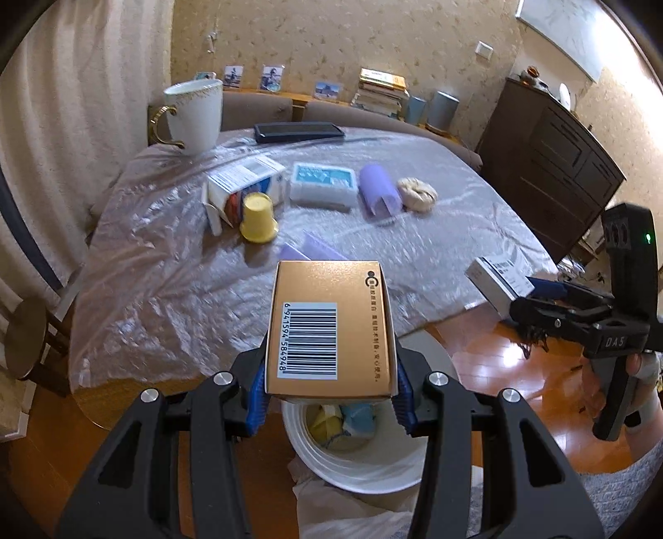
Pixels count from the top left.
The distance separating the yellow cup at (x=258, y=218) and the white box at (x=499, y=282) is roughly 204 mm.
From the viewpoint of this photo, the mug at (x=195, y=116) is 269 mm away.
In terms of distance to the camera, between the white box at (x=499, y=282) and the yellow cup at (x=258, y=218) the larger belongs to the yellow cup.
A straight line from the dark phone at (x=298, y=131) to the mug at (x=195, y=116) would be 179 mm long.
